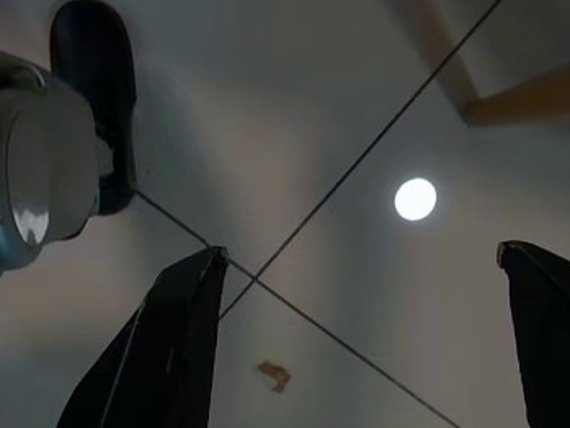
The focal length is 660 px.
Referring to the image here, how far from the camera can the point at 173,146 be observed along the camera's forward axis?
2.158 ft

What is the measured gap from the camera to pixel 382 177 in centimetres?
70.0

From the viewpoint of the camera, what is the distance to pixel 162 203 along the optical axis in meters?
0.676

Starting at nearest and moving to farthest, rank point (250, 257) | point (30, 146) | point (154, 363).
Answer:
point (154, 363) < point (30, 146) < point (250, 257)

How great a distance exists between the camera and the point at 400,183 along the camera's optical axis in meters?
0.704

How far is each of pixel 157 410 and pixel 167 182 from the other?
0.604m

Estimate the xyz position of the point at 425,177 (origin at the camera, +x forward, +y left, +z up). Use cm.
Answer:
(70.6, -15.1, 4.0)

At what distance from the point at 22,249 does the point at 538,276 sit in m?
0.228

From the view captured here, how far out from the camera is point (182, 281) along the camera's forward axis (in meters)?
0.097

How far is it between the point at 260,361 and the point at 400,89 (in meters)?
0.329

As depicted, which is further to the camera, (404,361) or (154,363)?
(404,361)

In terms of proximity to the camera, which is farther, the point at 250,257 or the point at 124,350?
the point at 250,257

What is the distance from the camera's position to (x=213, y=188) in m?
0.673

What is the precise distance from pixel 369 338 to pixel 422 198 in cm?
16.7

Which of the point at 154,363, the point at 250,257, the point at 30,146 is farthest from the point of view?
the point at 250,257

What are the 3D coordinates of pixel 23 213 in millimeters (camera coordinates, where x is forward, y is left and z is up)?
(278, 107, 1)

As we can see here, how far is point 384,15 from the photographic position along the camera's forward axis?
0.654 m

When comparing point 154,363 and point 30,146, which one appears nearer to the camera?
point 154,363

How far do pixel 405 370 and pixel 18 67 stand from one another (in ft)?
1.875

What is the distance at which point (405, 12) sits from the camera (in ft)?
2.153

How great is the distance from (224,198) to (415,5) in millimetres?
275

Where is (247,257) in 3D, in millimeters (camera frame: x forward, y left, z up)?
(696, 38, -43)

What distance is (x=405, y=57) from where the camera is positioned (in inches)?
26.28
